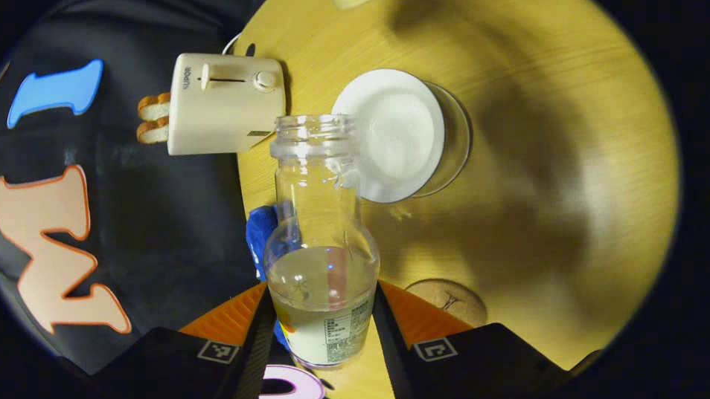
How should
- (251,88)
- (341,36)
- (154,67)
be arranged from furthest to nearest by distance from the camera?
(154,67) → (251,88) → (341,36)

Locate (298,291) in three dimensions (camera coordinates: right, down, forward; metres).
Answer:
(-0.023, 0.046, 0.095)

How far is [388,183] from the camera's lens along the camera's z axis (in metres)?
0.14

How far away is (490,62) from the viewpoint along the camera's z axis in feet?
0.39

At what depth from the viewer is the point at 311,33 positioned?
248 millimetres

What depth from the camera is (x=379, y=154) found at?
15.3 cm

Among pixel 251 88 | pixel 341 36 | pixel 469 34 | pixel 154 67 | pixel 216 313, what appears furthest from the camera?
pixel 154 67

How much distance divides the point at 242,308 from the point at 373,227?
14.4cm

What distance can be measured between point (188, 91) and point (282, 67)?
0.545ft

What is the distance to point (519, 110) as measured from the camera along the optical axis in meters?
0.12

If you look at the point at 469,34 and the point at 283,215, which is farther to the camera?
the point at 469,34

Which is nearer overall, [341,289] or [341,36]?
[341,289]

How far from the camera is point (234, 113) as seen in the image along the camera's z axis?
23.9 centimetres

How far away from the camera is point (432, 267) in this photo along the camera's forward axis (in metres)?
0.18

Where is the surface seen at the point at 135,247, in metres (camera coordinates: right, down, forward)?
(-0.386, 0.108, 0.284)

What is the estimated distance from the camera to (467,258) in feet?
0.51

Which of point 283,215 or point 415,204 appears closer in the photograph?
point 283,215

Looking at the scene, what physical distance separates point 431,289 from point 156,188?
47.1 centimetres

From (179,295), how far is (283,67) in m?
0.51

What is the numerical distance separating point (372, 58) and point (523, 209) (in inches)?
7.68

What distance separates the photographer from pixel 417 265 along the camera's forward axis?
189 millimetres

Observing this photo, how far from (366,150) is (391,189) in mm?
43

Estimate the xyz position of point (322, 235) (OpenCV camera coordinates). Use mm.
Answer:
(-13, 17, 96)
